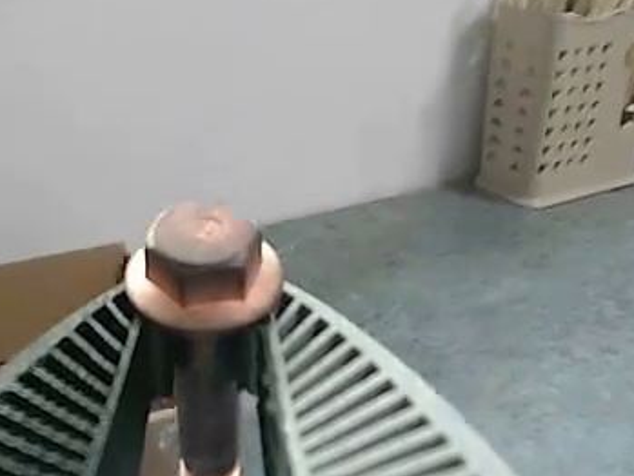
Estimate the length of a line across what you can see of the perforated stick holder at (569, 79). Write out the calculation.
Physical span ≈ 15.7 cm
Opposite edges: (564, 200), (582, 17)
Span in the image = √((582 - 564)² + (200 - 17)²) = 184 px
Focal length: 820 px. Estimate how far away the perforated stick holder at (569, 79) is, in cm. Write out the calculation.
Distance from the camera = focal length · physical span / span in the image = 820 · 15.7 / 184 = 70.0 cm
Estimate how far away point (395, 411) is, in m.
0.093
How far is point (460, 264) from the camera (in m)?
0.578
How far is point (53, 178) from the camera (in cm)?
53.8
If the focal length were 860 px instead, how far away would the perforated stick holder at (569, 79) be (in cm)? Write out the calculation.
Distance from the camera = focal length · physical span / span in the image = 860 · 15.7 / 184 = 73.4 cm
